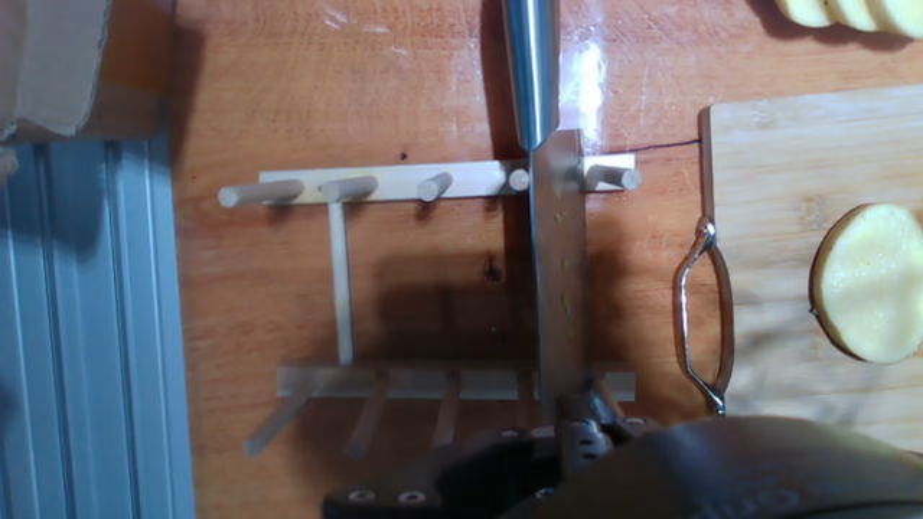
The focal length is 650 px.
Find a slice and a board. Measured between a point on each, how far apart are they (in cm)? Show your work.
Slice: at (867, 273), depth ~ 34.8 cm
Board: at (809, 156), depth ~ 35.5 cm
Offset in the image plane ~ 6.9 cm
Depth offset = 35.5 - 34.8 = 0.7 cm
Straight-line distance = sqrt(offset in the image plane**2 + depth offset**2) = sqrt(6.9**2 + 0.7**2) = 6.9 cm
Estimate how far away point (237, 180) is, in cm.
38.9
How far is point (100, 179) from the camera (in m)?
0.39
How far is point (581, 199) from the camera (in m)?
0.36
